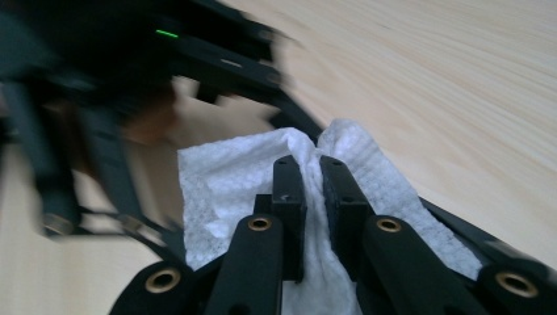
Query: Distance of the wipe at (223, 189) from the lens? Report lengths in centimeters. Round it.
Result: 9 centimeters
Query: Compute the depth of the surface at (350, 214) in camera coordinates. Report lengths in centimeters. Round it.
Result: 7 centimeters
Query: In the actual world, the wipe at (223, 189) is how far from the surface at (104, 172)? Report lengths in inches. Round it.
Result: 2 inches
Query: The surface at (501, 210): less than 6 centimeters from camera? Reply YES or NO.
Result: NO
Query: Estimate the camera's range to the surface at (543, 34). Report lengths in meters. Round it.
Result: 0.23 meters
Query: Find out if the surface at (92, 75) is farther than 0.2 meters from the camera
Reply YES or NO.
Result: NO
